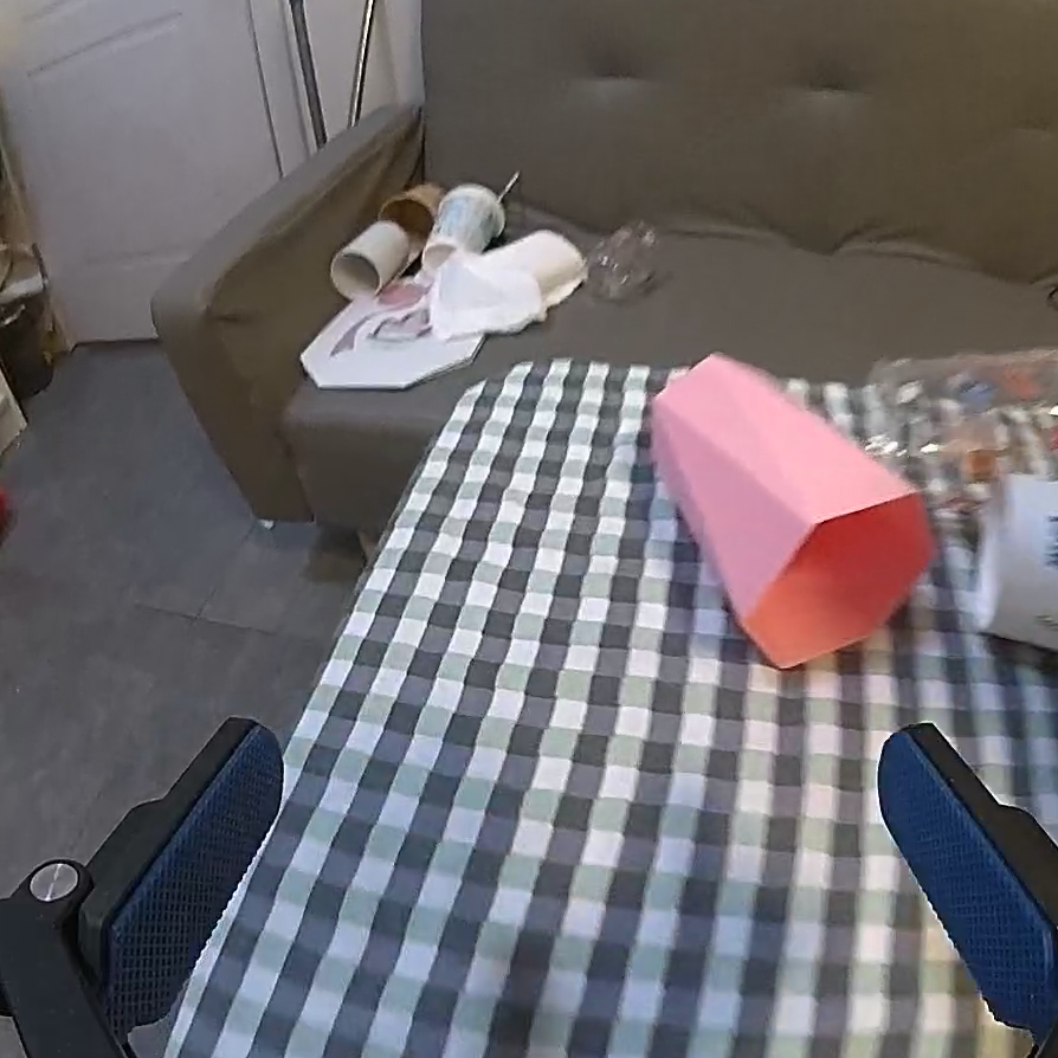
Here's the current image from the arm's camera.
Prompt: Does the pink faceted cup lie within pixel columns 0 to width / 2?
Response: No.

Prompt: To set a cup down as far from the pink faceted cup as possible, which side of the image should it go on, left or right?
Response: Left.

